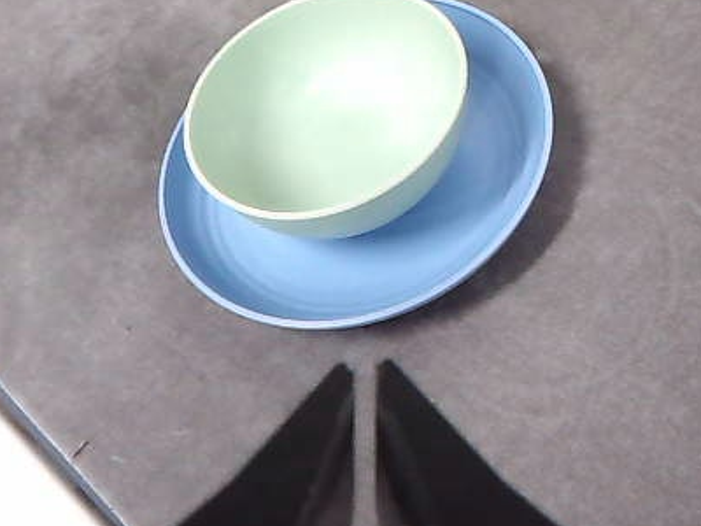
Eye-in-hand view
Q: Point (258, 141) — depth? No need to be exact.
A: Roughly 16 inches from the viewpoint.
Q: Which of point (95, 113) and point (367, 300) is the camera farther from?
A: point (95, 113)
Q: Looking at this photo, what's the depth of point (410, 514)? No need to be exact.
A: The depth is 3 inches.
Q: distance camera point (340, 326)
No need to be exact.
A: It's roughly 13 inches from the lens.
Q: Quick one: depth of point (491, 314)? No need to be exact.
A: Point (491, 314) sits about 13 inches away.
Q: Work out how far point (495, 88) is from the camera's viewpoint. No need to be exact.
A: 15 inches, roughly.
